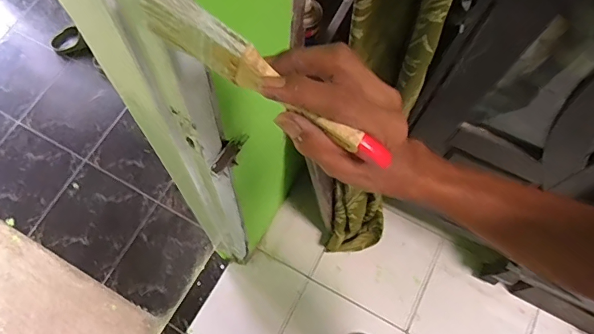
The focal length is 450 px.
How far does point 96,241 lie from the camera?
4.700 feet

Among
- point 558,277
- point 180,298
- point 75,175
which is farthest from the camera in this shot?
point 75,175

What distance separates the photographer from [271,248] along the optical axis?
1.379m

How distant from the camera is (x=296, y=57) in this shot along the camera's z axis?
27.8 centimetres

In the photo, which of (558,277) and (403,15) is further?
(403,15)

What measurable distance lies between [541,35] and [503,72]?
0.318ft

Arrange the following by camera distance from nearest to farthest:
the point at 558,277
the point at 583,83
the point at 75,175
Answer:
the point at 558,277, the point at 583,83, the point at 75,175

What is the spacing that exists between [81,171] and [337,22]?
3.602 feet

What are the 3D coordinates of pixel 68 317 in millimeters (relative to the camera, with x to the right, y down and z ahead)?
(-707, 464, 1351)

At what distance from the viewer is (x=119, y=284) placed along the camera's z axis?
4.591 feet

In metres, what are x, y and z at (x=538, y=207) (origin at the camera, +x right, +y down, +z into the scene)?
(0.188, 0.032, 0.367)

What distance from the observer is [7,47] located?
65.64 inches

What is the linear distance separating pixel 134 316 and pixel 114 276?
0.146 m

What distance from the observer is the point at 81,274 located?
139.8 cm

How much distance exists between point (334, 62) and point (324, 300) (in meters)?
1.181

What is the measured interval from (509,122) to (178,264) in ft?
3.394

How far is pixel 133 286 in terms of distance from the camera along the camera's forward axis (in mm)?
1403

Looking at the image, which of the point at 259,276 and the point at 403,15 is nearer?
the point at 403,15

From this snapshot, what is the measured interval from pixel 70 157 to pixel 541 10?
4.714 feet

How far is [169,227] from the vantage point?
145.7 cm

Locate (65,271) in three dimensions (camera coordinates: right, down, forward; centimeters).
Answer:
(-74.2, 33.5, 139.7)

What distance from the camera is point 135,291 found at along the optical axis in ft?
4.583

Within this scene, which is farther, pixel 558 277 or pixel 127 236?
pixel 127 236
